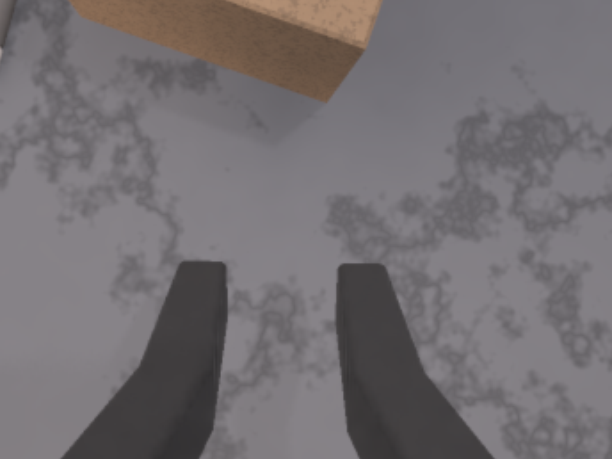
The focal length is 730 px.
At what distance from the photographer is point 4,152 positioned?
172mm

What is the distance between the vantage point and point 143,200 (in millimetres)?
175

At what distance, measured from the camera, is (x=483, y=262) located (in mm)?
183

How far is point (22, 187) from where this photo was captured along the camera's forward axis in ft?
0.56

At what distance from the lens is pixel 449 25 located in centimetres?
18.2

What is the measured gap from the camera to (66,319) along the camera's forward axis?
0.17 metres

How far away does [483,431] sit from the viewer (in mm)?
183
